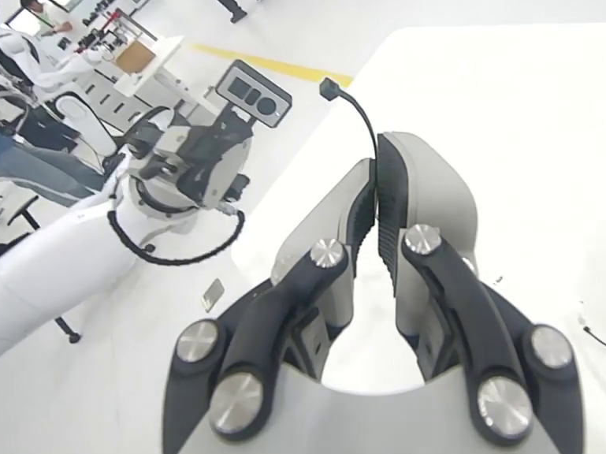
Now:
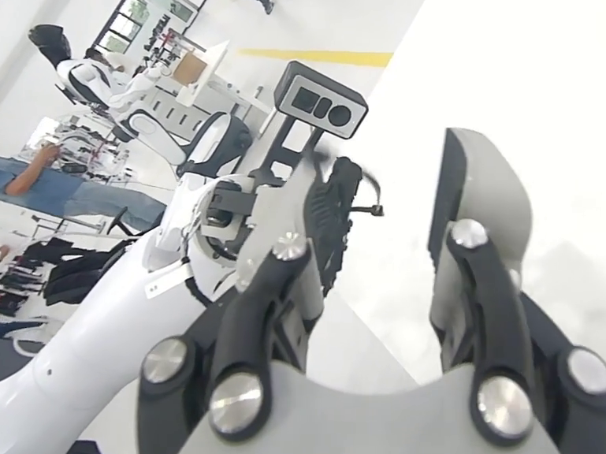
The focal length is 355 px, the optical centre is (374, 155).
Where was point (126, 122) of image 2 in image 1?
[52, 103]
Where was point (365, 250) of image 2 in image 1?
hidden
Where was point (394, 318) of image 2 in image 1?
hidden
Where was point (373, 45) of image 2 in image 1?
[331, 65]
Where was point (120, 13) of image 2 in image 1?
out of view
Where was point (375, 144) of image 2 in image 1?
[318, 170]
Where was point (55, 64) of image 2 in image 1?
out of view
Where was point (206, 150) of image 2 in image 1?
hidden
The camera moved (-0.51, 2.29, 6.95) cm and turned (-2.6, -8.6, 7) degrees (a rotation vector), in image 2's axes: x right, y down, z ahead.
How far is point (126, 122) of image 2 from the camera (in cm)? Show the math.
Match in image 1: (52, 103)
Lens distortion: small
With the camera's turn undone = (52, 103) rotated by (2.6, 8.6, -7) degrees = (133, 126)
Disparity in x = 133 - 126 = 7 px, too small to triangulate
Estimated depth ≈ 258.9 cm
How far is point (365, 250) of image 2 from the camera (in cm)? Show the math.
Match in image 1: hidden, so can't triangulate
Estimated depth ≈ 49.5 cm
